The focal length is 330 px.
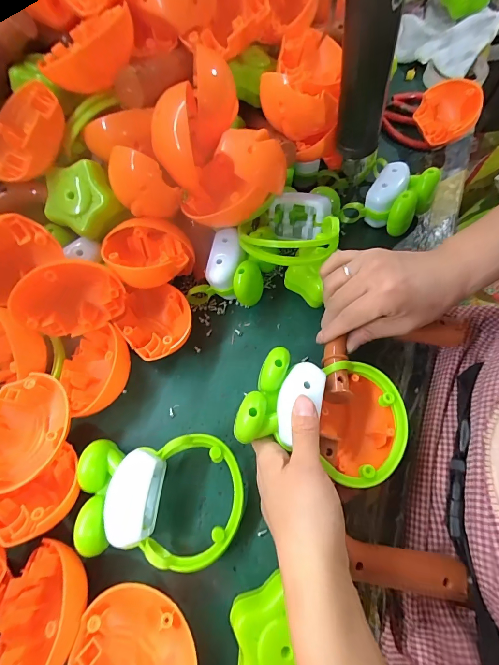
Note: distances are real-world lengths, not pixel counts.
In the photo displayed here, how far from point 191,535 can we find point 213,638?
0.07 metres

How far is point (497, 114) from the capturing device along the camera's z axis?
3.364 ft

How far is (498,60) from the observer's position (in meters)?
0.90

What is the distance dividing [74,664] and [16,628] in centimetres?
6.5

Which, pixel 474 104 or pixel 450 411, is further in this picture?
pixel 474 104

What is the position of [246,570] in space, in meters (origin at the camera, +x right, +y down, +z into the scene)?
(-0.002, 0.196, 0.273)

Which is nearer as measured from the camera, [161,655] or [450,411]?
[161,655]

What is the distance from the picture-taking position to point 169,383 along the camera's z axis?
33.3 centimetres

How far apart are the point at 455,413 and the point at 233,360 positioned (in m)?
0.21

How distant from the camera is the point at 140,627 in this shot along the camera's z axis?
25.7 cm

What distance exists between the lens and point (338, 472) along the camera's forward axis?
0.25m

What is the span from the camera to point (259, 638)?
21.4cm

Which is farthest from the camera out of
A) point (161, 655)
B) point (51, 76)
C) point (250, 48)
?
point (250, 48)

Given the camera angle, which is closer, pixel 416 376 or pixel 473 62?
pixel 416 376

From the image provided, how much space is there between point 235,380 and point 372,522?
0.555ft

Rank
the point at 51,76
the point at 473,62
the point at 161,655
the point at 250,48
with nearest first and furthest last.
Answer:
the point at 161,655 < the point at 51,76 < the point at 250,48 < the point at 473,62

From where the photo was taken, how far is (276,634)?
21.3cm

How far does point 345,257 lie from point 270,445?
0.17m

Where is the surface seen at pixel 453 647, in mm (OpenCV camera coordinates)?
(158, 243, 257)

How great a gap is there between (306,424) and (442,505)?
15.5cm

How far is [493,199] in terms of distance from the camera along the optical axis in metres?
0.95

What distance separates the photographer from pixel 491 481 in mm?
220

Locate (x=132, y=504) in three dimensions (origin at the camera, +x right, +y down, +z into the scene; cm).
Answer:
(-9.0, 13.3, 25.7)
